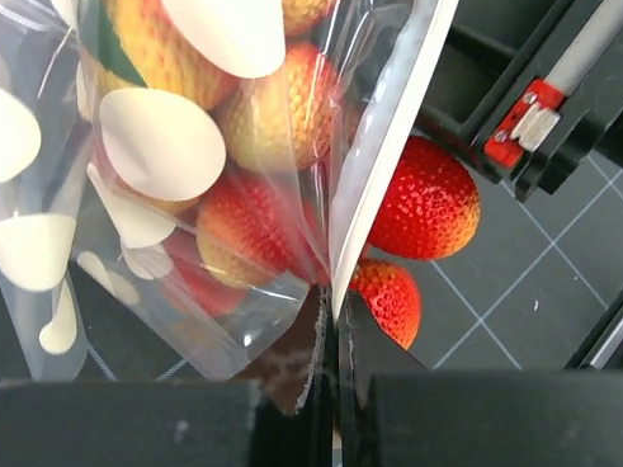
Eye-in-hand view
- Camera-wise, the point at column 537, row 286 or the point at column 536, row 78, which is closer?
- The point at column 536, row 78
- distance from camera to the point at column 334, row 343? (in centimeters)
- Approx. 10.7 cm
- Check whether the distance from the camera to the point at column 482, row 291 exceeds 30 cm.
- Yes
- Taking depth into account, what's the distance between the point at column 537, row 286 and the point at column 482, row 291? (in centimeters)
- Approx. 5.1 cm
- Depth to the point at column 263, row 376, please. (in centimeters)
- Approx. 8.3 cm
